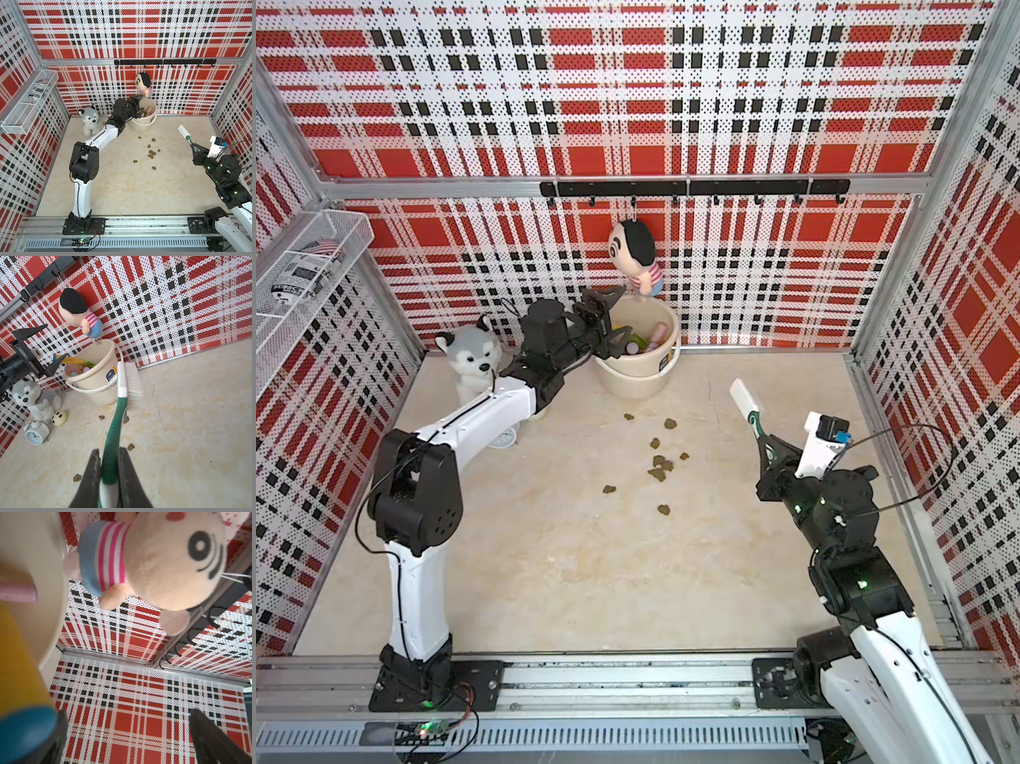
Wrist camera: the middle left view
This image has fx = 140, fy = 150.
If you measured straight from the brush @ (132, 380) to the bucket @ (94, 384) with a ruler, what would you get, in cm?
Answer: 30.9 centimetres
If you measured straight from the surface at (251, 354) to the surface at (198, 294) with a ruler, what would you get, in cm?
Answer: 23.5 centimetres
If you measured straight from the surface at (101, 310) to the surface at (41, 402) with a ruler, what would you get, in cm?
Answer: 46.0 centimetres
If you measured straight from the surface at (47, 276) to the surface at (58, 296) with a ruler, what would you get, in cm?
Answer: 8.0 centimetres
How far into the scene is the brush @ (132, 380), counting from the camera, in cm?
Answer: 17.5 centimetres
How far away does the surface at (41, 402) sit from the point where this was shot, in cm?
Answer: 60.3 centimetres
